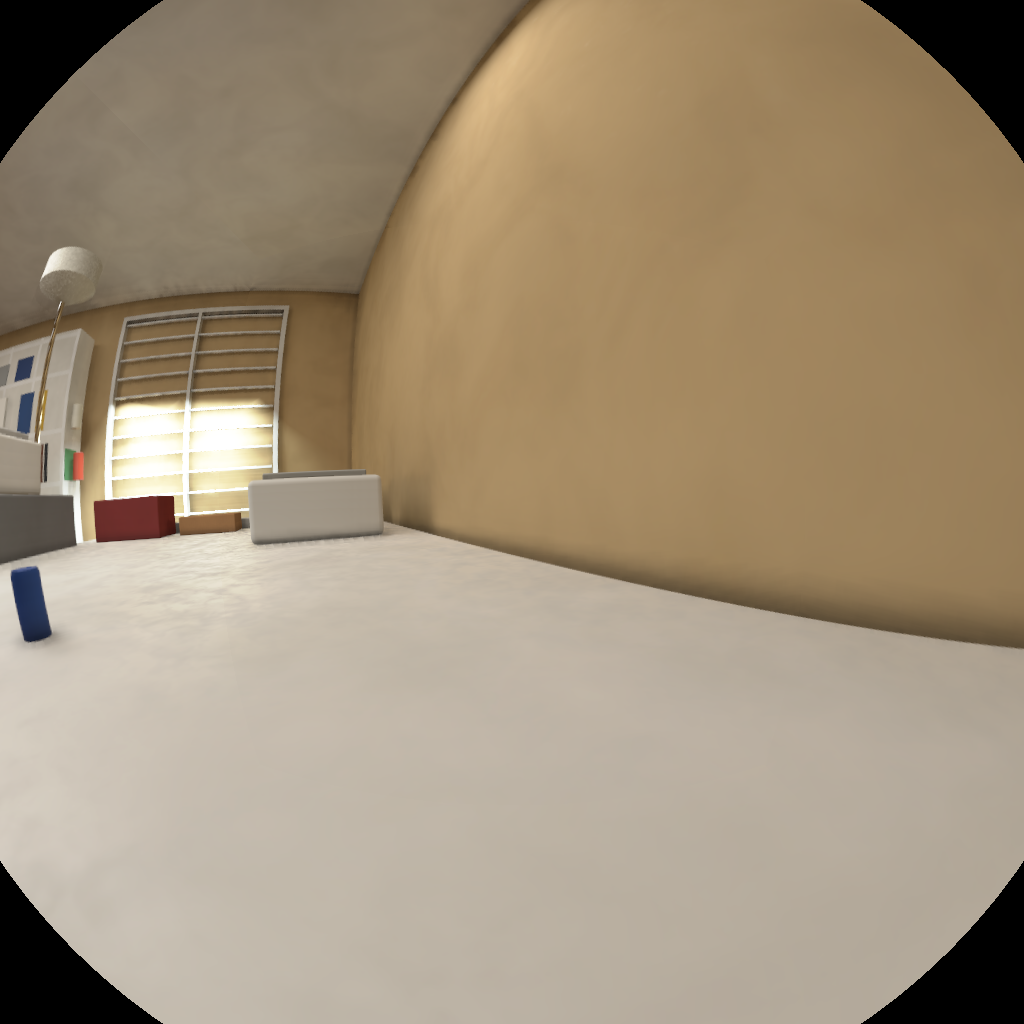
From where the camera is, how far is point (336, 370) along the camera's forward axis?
273.8cm

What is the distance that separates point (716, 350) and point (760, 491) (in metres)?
0.156

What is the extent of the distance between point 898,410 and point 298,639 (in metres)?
0.538

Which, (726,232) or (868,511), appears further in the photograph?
(726,232)

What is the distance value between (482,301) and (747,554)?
759 millimetres

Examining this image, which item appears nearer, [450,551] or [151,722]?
[151,722]

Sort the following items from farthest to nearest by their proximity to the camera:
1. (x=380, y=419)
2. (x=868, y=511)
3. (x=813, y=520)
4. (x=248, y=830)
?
1. (x=380, y=419)
2. (x=813, y=520)
3. (x=868, y=511)
4. (x=248, y=830)

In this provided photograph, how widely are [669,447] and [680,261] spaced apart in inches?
9.16

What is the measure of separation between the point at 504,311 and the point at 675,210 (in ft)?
1.399

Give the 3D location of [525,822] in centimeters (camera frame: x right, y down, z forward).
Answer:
(0.5, 11.0, 10.0)

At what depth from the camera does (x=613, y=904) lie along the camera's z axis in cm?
6.1

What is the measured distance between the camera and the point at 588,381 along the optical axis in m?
0.510

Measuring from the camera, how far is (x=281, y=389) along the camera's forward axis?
2.509 m

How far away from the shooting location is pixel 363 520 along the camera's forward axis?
1.014 meters

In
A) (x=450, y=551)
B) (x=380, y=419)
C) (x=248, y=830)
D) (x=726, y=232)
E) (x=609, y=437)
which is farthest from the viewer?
(x=380, y=419)

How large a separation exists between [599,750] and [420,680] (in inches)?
4.76

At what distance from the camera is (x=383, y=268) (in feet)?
6.000

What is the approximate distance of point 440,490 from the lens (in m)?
1.048

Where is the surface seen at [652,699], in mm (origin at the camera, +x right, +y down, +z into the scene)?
(77, 102, 177)

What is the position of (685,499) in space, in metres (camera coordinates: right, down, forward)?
(0.195, -0.014, 0.390)

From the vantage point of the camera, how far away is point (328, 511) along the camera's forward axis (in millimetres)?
960

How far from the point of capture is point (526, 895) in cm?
6.7

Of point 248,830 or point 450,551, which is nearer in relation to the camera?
point 248,830
